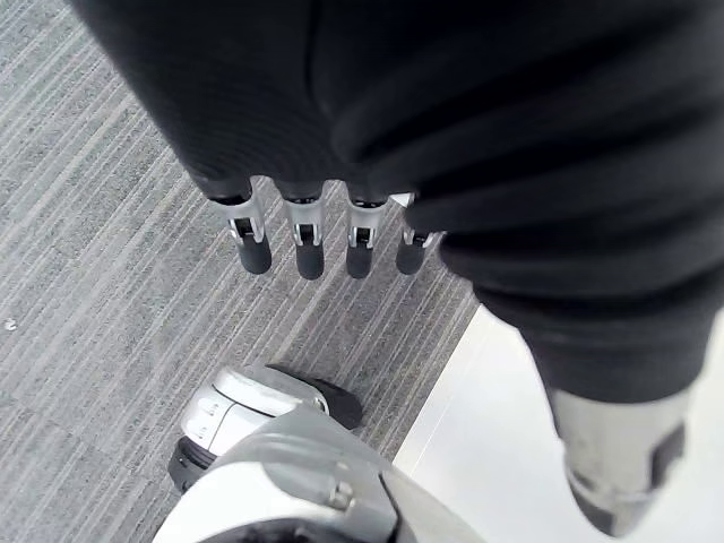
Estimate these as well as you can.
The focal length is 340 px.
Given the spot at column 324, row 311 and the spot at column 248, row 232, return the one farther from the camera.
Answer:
the spot at column 324, row 311
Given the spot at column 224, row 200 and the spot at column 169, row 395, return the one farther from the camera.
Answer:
the spot at column 169, row 395
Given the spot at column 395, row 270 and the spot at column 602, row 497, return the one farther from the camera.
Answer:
the spot at column 395, row 270
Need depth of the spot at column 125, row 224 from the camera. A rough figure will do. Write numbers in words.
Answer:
fifty-six centimetres
